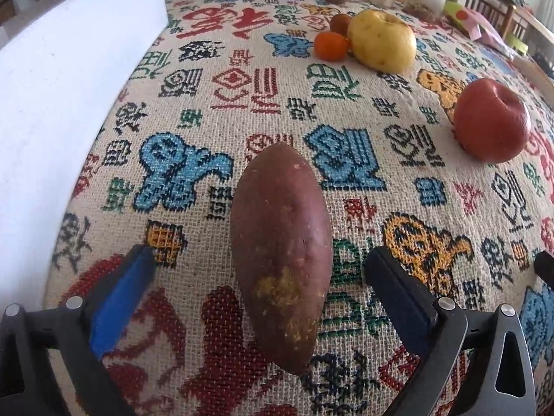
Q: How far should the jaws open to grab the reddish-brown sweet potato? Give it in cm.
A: 4
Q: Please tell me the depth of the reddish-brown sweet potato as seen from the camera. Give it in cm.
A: 8
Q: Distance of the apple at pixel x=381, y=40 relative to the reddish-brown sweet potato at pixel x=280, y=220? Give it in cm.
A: 19
